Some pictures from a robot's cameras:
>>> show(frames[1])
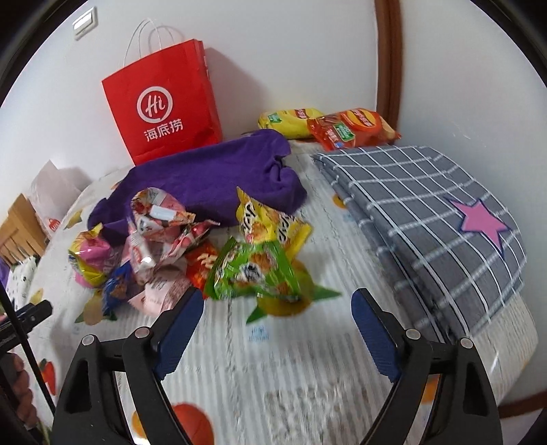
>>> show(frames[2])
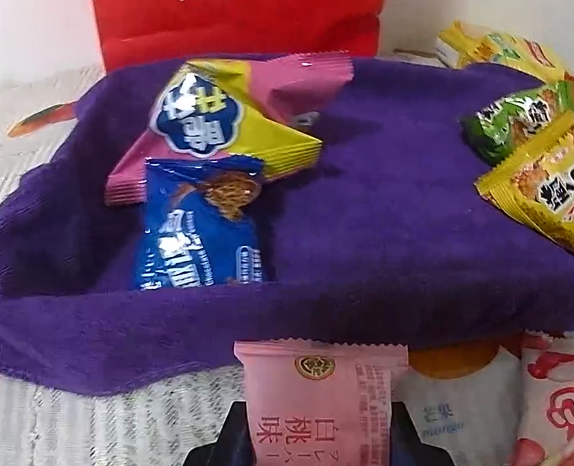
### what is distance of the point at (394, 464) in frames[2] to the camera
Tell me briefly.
Estimated at 87 millimeters.

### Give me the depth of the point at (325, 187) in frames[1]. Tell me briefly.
Close to 295 millimeters.

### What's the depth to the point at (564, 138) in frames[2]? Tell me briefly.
Its depth is about 158 millimeters.

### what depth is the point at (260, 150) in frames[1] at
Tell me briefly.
Estimated at 370 millimeters.

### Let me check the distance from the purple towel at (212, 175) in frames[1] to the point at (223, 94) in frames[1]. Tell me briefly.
Somewhere around 261 millimeters.

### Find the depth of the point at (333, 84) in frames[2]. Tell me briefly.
Depth: 186 millimeters.

